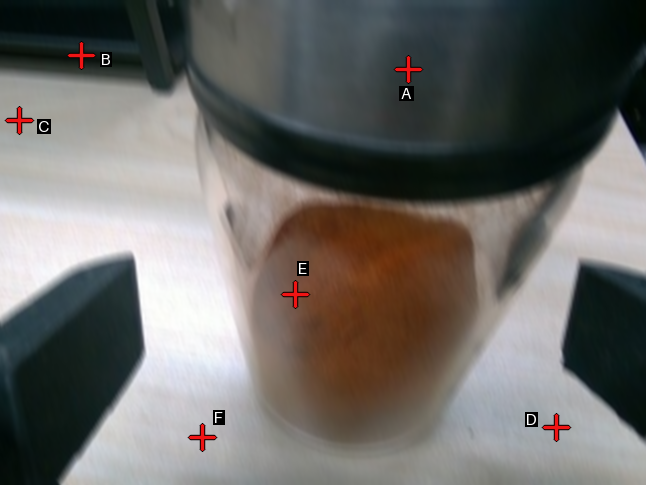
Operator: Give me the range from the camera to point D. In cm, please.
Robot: 16.7
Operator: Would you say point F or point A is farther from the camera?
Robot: point F
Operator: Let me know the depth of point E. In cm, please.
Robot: 9.1
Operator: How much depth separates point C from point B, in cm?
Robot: 5.9
